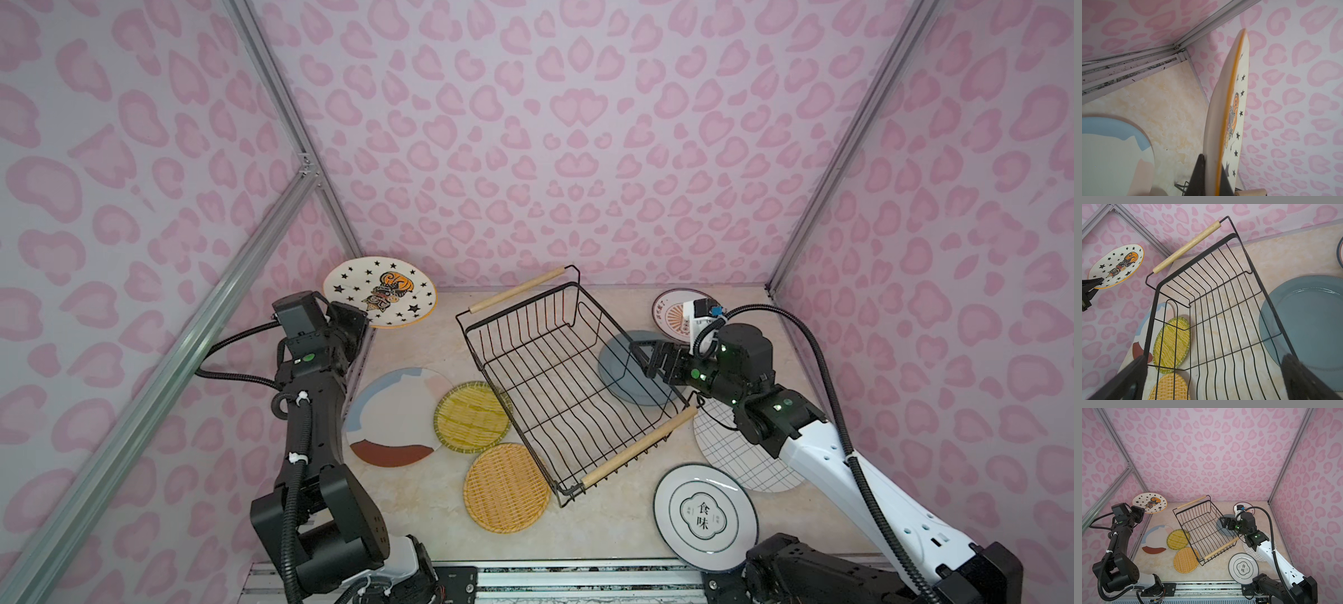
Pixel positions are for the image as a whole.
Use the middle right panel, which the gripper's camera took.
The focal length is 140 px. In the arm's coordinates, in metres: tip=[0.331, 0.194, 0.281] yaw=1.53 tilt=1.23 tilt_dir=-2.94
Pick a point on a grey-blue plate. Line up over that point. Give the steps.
Grey-blue plate: at (1330, 331)
Where the gripper would land: (1286, 389)
Gap right in the image ≈ 0.114 m
Gap up in the image ≈ 0.085 m
Image right, in the arm's axes = (cos(yaw), sin(yaw)) = (cos(1.53), sin(1.53)) = (0.041, 0.999)
Image up, in the arm's axes = (-sin(yaw), cos(yaw)) = (-0.999, 0.041)
Move = gap right × image right + gap up × image up = 0.114 × (0.041, 0.999) + 0.085 × (-0.999, 0.041) = (-0.080, 0.117) m
Target = tip + move = (0.331, 0.194) + (-0.080, 0.117) = (0.251, 0.311) m
Distance to move = √((-0.080)² + 0.117²) = 0.142 m
Lined up before moving (within 0.02 m)? 0.142 ≥ 0.02, so no
